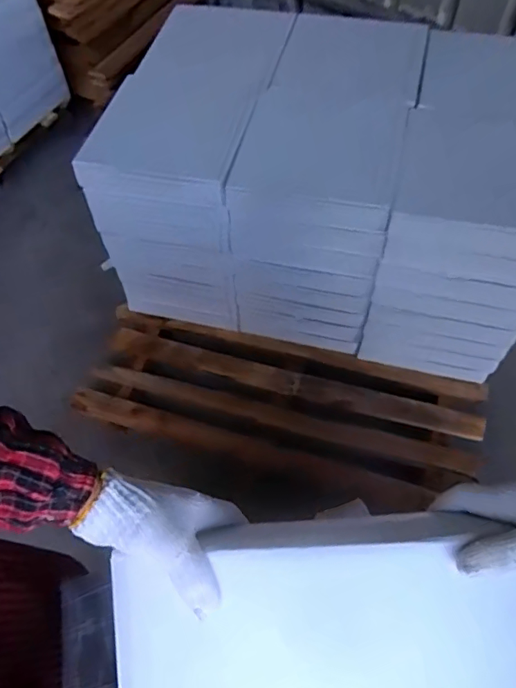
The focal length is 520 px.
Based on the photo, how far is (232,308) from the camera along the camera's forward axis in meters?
1.325

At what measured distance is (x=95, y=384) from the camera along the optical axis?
1.340 metres

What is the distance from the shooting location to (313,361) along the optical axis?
1363mm

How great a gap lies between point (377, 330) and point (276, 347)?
27.4 centimetres

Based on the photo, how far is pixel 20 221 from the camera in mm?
1833

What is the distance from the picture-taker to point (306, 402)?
128.5 centimetres

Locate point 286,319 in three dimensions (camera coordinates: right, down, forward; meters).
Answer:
(0.071, -0.056, 1.307)

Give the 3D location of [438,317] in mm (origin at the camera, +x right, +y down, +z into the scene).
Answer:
(385, -53, 1135)

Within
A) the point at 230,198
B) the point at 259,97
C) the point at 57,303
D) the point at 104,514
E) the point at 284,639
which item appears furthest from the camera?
the point at 57,303

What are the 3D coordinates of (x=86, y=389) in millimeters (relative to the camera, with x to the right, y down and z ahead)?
(-437, 120, 1322)

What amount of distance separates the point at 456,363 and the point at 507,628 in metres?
0.916

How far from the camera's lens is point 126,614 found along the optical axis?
38.6 cm

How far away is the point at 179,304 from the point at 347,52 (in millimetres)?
681

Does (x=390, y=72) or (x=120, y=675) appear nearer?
(x=120, y=675)

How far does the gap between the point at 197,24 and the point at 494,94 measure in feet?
2.157

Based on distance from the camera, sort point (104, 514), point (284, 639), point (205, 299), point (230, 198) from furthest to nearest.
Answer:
1. point (205, 299)
2. point (230, 198)
3. point (284, 639)
4. point (104, 514)

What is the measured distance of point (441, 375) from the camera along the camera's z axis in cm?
128.8

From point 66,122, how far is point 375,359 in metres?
1.506

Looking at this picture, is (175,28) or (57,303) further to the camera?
(57,303)

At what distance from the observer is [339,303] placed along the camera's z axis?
1.202m

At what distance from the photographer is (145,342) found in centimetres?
139.1

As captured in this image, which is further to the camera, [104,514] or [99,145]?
[99,145]

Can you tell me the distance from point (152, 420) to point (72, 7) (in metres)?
1.361
